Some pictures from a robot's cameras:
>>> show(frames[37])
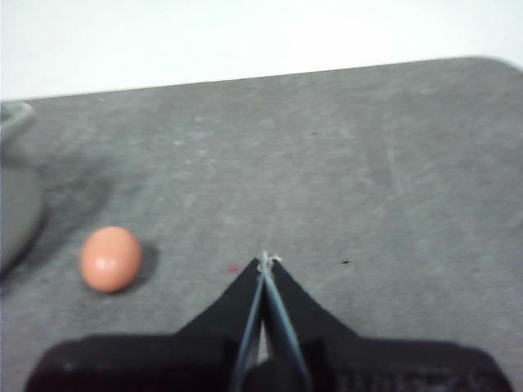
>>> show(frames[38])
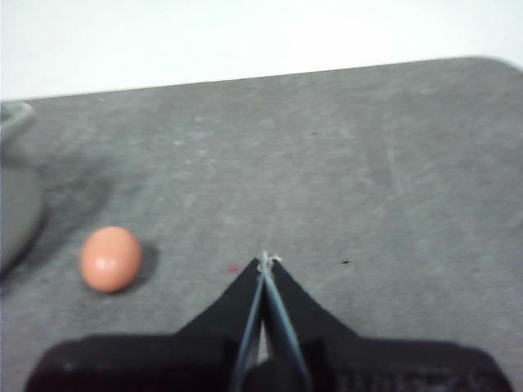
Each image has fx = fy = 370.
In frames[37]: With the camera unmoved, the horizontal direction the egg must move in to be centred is right.
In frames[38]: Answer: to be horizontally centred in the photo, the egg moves right.
